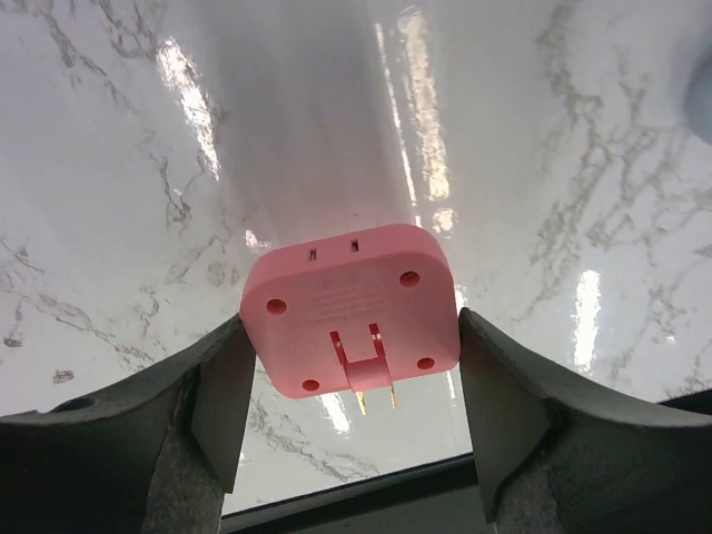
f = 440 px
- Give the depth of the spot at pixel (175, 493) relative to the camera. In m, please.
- Around 0.08 m
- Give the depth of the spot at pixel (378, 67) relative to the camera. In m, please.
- Around 0.14 m
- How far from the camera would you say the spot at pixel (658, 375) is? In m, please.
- Around 0.25 m
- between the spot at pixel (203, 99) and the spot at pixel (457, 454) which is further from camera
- The spot at pixel (457, 454)
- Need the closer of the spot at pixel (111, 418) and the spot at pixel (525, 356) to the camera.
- The spot at pixel (111, 418)
